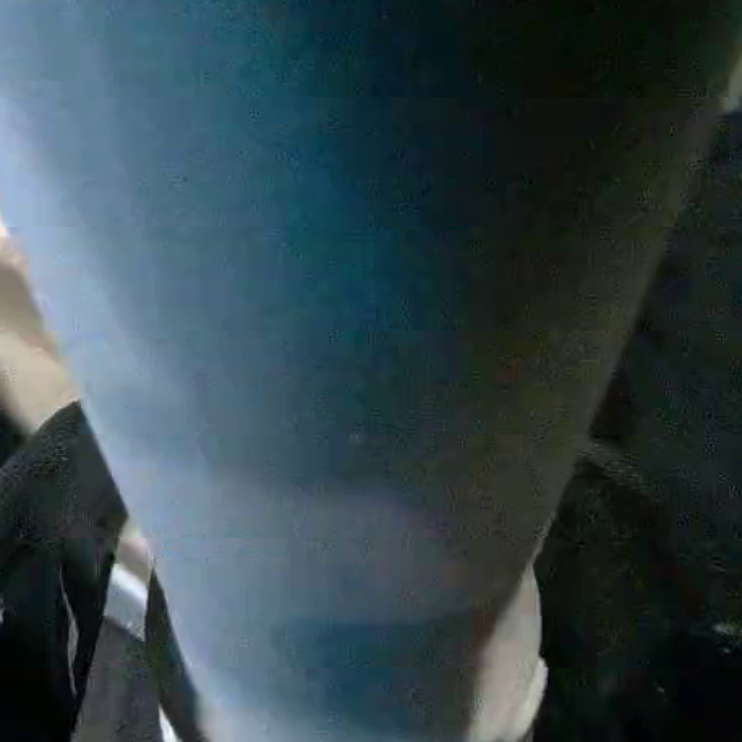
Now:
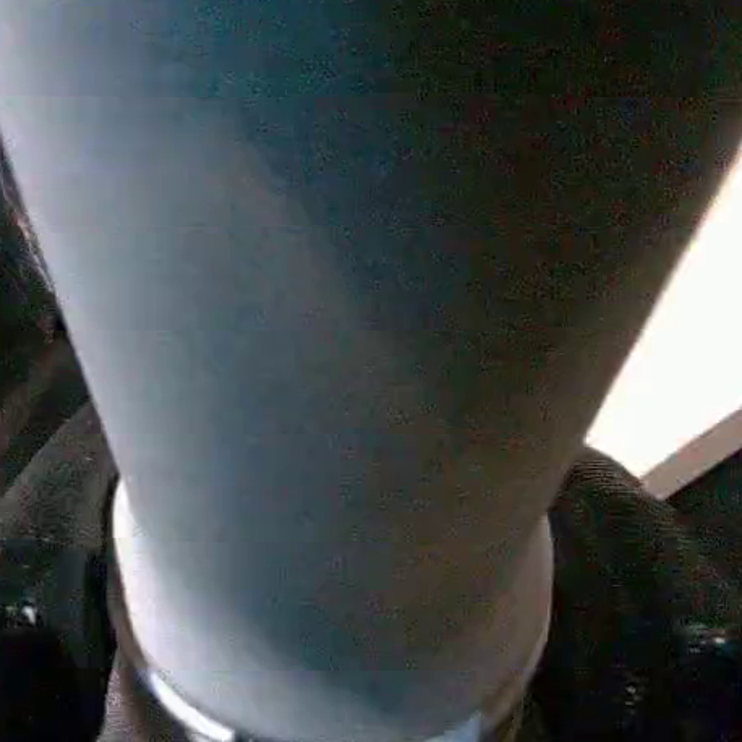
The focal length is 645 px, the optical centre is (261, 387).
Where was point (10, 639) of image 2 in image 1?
on the gripper
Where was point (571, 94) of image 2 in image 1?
on the gripper
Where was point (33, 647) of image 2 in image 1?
on the gripper
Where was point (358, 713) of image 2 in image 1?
out of view
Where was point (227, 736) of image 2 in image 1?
out of view
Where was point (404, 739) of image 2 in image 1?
out of view
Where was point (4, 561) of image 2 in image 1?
on the gripper
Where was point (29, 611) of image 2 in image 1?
on the gripper
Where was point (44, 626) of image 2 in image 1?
on the gripper
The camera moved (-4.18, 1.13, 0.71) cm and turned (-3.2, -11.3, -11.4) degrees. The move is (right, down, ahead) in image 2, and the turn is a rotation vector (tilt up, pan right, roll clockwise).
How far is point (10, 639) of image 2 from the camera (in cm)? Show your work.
Match in image 1: it moves with the camera, so can't triangulate
Depth ≈ 6.3 cm
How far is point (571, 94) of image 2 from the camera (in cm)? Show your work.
Match in image 1: it moves with the camera, so can't triangulate
Depth ≈ 3.4 cm
